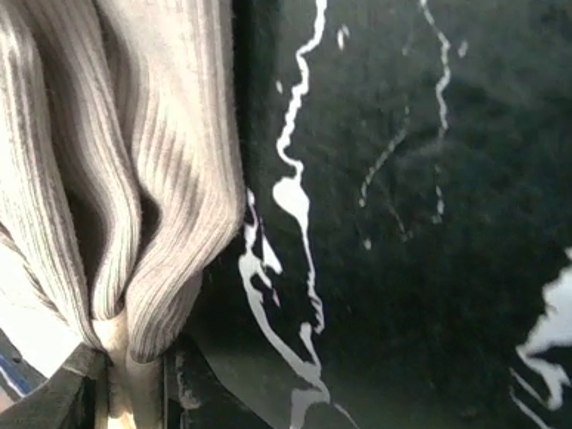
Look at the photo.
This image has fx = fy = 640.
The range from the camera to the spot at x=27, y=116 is 9.5 centimeters.
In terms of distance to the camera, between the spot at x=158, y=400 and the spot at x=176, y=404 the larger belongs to the spot at x=158, y=400.
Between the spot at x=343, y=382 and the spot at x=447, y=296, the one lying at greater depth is the spot at x=343, y=382.
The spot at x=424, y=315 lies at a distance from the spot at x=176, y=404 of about 3.9 centimeters.
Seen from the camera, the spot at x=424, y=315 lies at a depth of 9.1 centimeters.
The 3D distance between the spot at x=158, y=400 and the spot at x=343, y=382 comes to 4.3 centimeters.
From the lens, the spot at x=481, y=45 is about 6.7 centimeters away.
